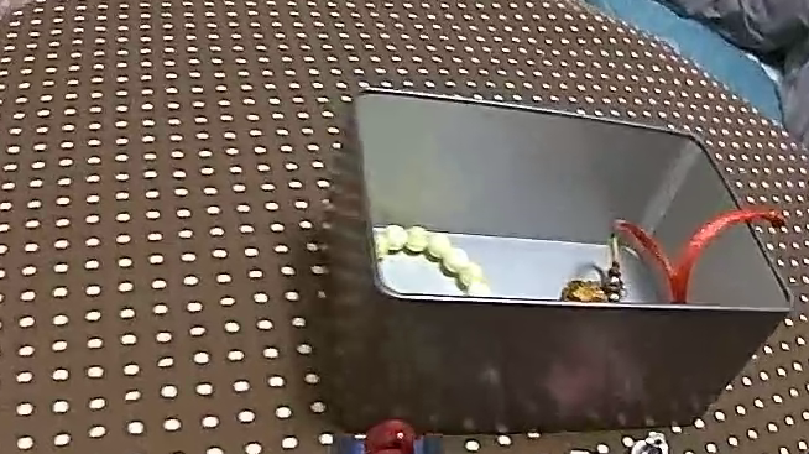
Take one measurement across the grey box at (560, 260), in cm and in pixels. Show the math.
Real span ≈ 11.6 cm
Opposite edges: (556, 431), (564, 112)
Span in pixels = √((564 - 556)² + (431 - 112)²) = 319 px
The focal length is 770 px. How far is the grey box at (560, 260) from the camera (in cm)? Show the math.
Depth = focal length · real span / span in pixels = 770 · 11.6 / 319 = 28.0 cm
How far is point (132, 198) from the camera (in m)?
0.290
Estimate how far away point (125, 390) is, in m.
0.232
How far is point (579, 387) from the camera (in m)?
0.238
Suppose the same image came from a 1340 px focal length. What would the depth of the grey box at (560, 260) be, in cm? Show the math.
Depth = focal length · real span / span in pixels = 1340 · 11.6 / 319 = 48.7 cm
